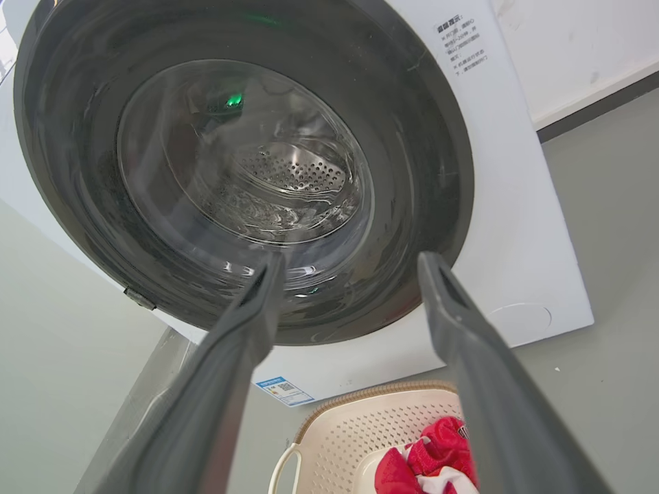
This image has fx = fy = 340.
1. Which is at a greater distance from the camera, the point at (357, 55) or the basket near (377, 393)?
The basket near (377, 393)
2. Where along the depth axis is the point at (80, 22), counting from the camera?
285 mm
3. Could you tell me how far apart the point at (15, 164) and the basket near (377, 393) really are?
581 mm
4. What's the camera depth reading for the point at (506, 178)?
360 mm
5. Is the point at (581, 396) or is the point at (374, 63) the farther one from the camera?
The point at (581, 396)
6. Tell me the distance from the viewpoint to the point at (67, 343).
1185 mm
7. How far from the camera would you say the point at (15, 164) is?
425 mm
